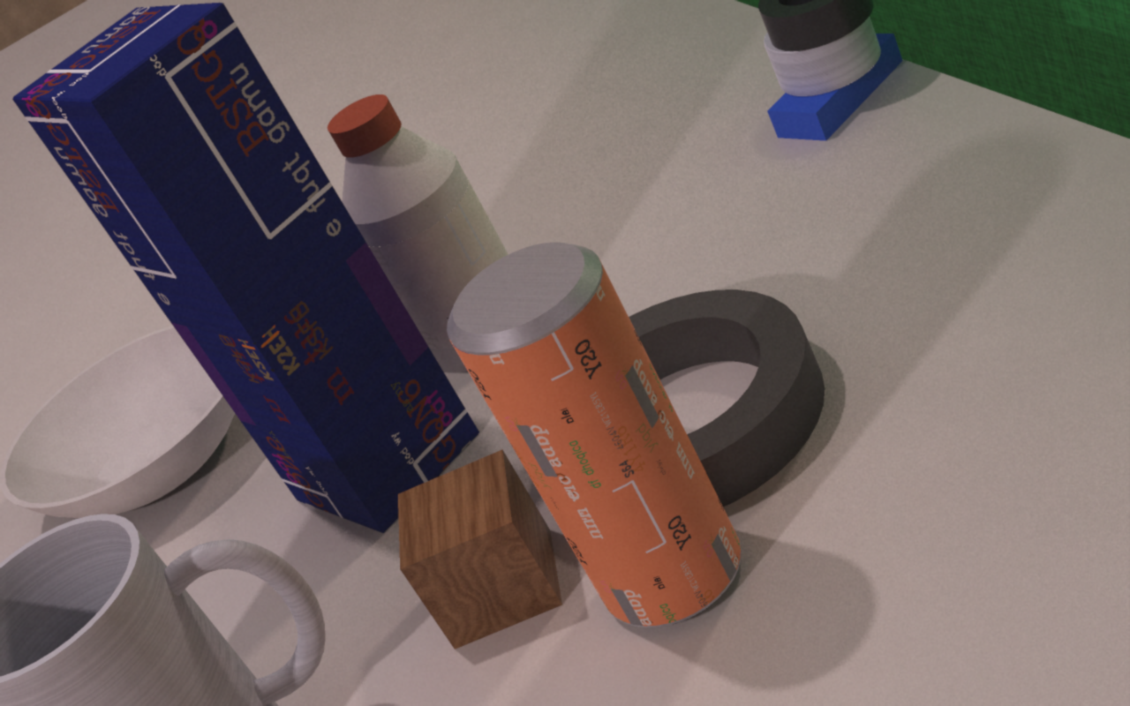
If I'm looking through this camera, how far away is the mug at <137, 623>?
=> 481 millimetres.
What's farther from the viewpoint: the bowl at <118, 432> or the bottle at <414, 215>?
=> The bowl.
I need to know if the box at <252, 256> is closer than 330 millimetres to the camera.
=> No.
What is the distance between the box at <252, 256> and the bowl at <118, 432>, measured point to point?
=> 259 millimetres.
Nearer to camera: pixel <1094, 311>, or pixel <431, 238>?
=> Pixel <1094, 311>.
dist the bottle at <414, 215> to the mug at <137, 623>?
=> 238 millimetres.
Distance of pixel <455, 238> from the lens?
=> 666 millimetres.
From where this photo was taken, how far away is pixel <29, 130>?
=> 1332 millimetres.
